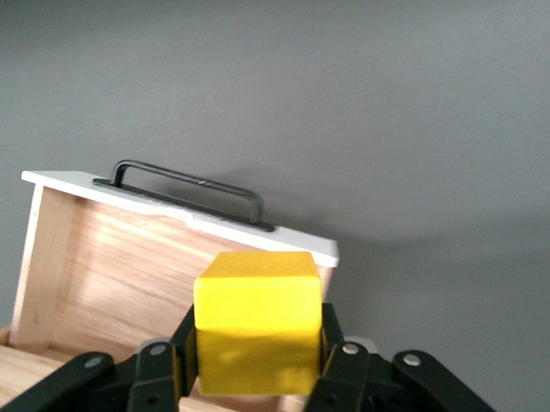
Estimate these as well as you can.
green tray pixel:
can't see any green tray
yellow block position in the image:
x=258, y=322
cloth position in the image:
not in this picture
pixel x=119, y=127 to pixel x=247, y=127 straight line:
190 mm
